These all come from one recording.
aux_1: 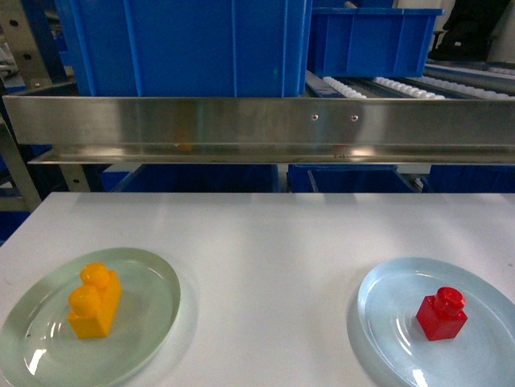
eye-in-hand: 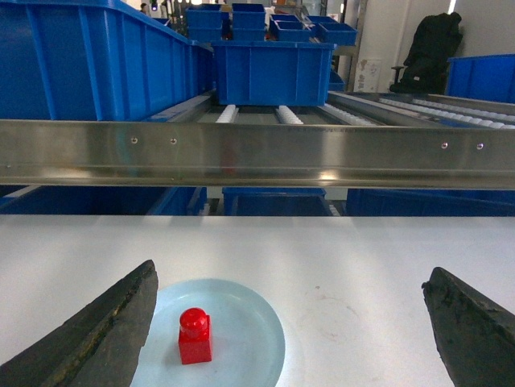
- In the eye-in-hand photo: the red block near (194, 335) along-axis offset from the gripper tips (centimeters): 12.6
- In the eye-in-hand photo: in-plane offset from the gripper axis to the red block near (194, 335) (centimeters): left 7.8 and down 20.0
